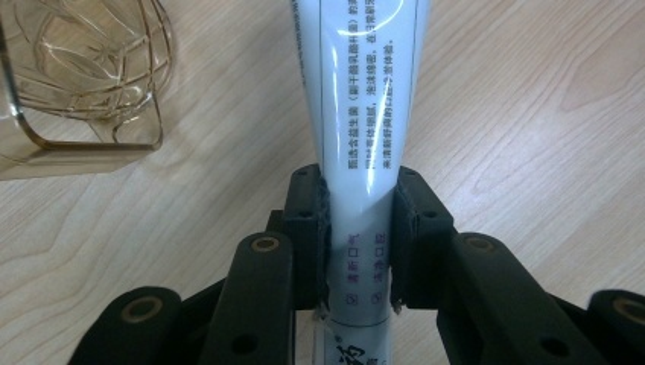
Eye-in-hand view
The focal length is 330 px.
Do you think point (612, 245) or the white toothpaste tube at (364, 114) is closer to the camera?
The white toothpaste tube at (364, 114)
I need the actual distance from point (384, 64) to the white toothpaste tube at (364, 114), not the on-screen one. Roughly is fine.
~13mm
Guess how far point (92, 140) is from the lens. Roughly is fine.
~159mm
